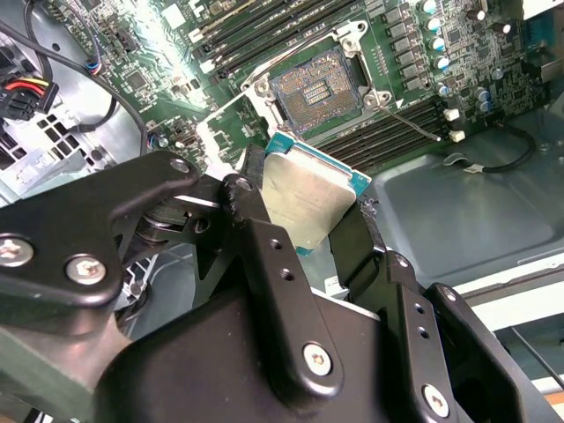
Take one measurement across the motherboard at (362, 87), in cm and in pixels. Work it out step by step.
Actual span: about 33.7 cm
Edge pixels: (114, 87), (546, 87)
Span in pixels = 546 - 114 = 432 px
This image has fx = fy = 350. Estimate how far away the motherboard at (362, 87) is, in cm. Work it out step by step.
Distance = focal length * actual span / span in pixels = 350 * 33.7 / 432 = 27.3 cm
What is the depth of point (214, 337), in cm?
6.5
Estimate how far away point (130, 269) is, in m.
0.308
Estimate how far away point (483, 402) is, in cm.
8.4
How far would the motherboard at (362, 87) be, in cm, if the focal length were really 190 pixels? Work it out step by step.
Distance = focal length * actual span / span in pixels = 190 * 33.7 / 432 = 14.8 cm
